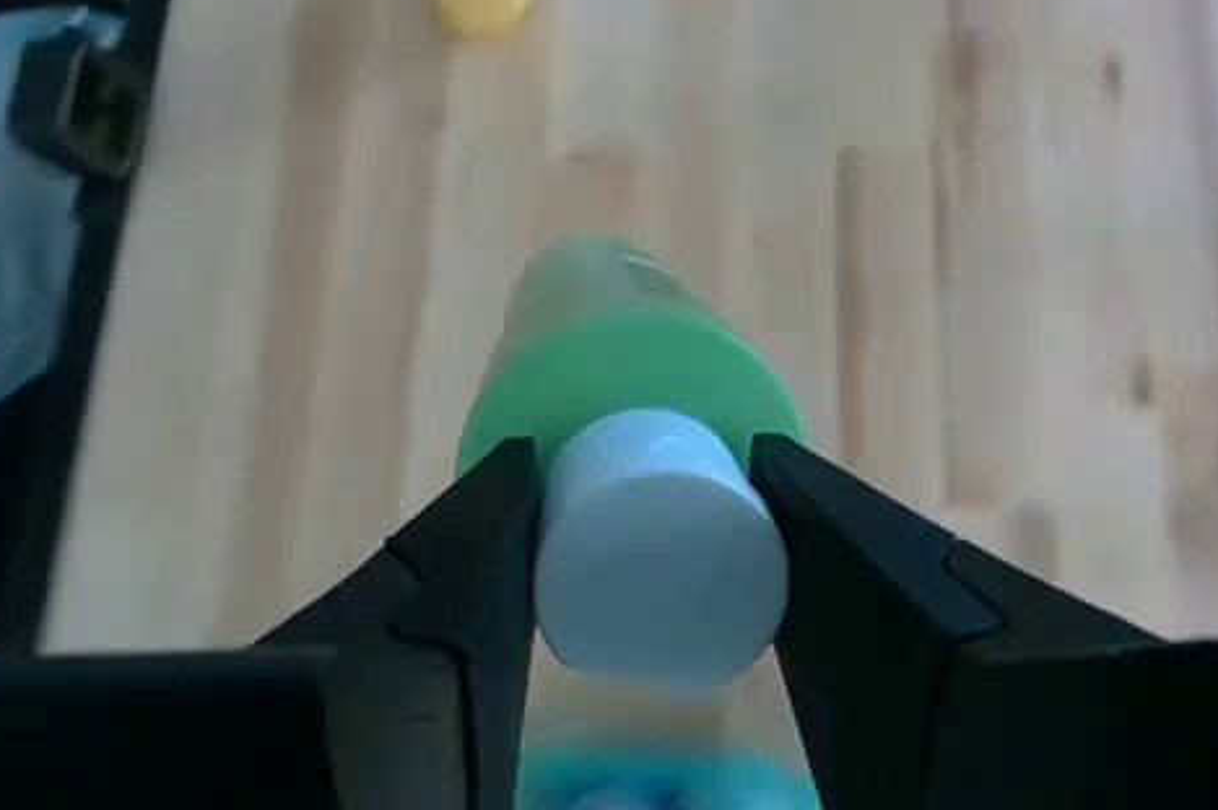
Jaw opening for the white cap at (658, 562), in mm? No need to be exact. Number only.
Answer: 26
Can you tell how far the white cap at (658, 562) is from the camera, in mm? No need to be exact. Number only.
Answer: 89
